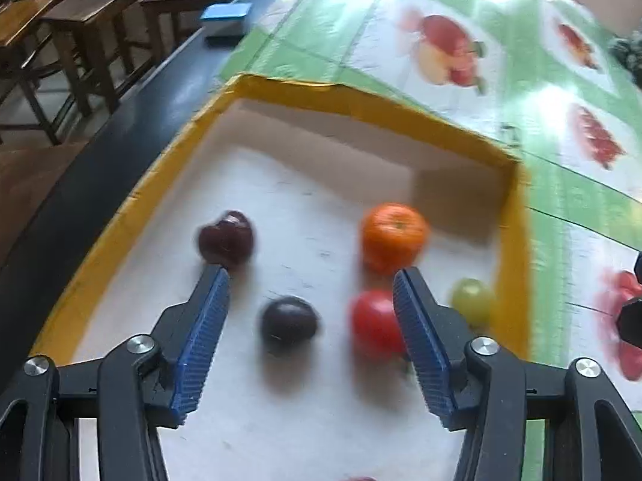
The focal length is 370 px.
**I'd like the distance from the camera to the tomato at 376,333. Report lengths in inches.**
5.9in.

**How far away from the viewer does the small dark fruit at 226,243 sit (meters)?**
0.172m.

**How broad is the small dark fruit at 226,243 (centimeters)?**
2.9cm.

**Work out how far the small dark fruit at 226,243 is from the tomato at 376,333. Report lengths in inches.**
3.2in.

